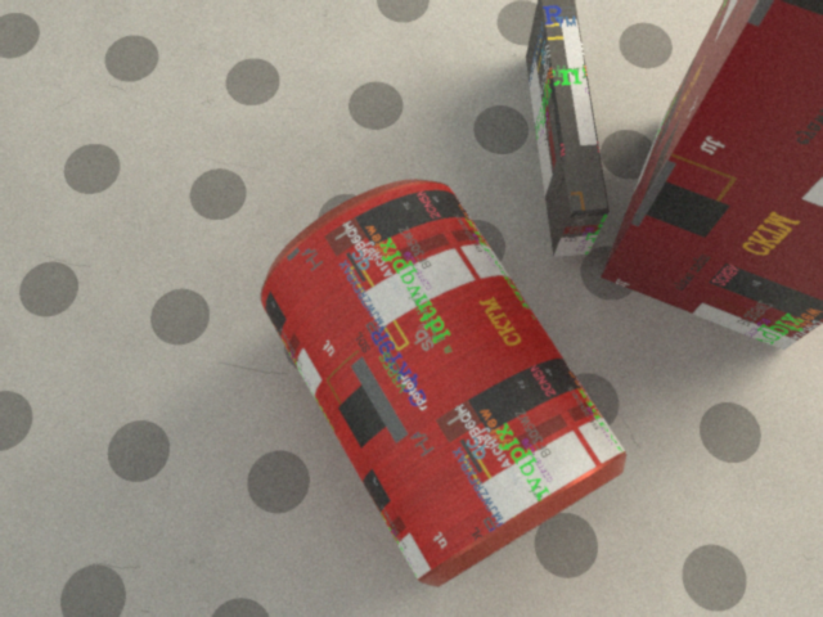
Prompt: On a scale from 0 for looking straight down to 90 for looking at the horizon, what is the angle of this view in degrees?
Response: 18

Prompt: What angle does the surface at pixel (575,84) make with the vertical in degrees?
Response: 90

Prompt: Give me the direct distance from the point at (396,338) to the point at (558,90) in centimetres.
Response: 11.9

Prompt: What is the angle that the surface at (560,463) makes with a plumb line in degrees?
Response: 72

